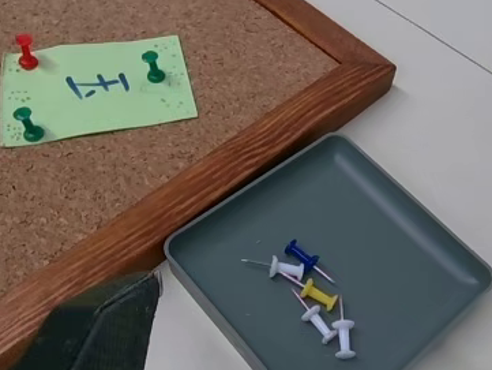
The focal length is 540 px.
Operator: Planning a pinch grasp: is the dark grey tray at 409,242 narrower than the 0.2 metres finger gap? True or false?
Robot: True
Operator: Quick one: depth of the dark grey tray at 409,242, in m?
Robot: 0.221 metres
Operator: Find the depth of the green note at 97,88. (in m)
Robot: 0.226 metres
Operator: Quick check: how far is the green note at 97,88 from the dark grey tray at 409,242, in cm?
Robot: 14.6 centimetres
